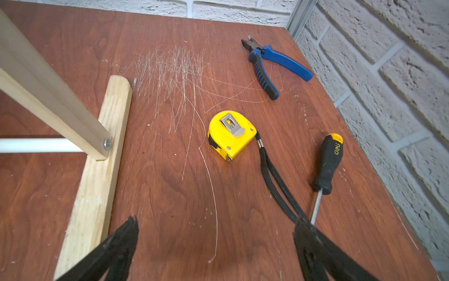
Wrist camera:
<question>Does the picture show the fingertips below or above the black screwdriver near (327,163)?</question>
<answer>below</answer>
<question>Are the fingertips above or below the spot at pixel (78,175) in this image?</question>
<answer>below</answer>
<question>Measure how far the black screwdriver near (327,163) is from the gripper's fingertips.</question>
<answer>18.9 cm</answer>
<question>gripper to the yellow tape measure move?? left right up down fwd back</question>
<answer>1.6 cm right, then 0.2 cm up, then 11.3 cm forward</answer>
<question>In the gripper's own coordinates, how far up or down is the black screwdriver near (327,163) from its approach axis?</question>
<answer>3.5 cm down</answer>
